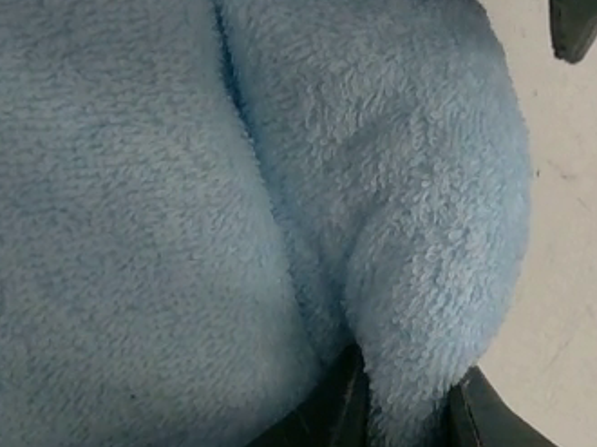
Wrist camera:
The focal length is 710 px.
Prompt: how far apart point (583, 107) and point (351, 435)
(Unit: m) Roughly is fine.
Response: A straight line from point (583, 107) to point (351, 435) would be 0.17 metres long.

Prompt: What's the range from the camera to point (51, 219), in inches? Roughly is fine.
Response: Measured from the camera, point (51, 219) is 5 inches away.

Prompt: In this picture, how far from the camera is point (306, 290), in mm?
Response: Relative to the camera, point (306, 290) sits at a depth of 148 millimetres.

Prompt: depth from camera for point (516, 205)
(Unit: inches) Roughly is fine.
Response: Seen from the camera, point (516, 205) lies at a depth of 5 inches.

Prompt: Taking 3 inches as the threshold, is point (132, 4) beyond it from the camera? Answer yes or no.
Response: yes

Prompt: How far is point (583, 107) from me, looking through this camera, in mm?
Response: In camera coordinates, point (583, 107) has a depth of 229 millimetres.

